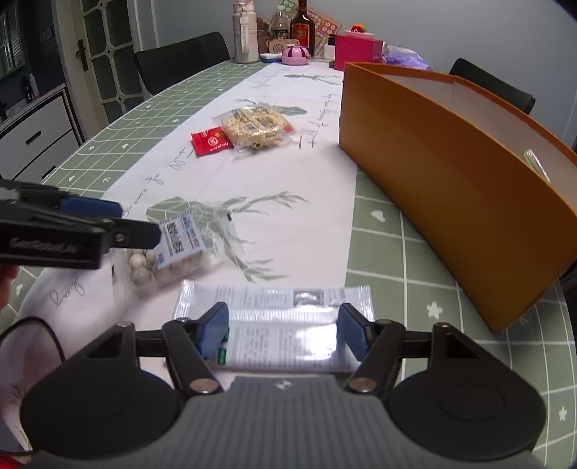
> Report the depth value at pixel <215, 117>.
About 41.8 cm from the camera.
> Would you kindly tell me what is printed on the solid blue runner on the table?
The runner is actually white, with printed leaves and plants.
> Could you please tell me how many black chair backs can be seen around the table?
Two chair backs.
> Measured from the camera, is pixel <456, 208> farther than pixel <218, 328>?
yep
> Estimate depth: the flat silver packet at <274, 318>.
It's 17.2 cm away.
> For this image, is pixel <93, 88> less than 300 cm away from the camera?
yep
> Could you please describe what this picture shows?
A gripper reaches over a table with a leaf-patterned white runner, where several packets lie near a large brown box, with bottles and other items at the far end.
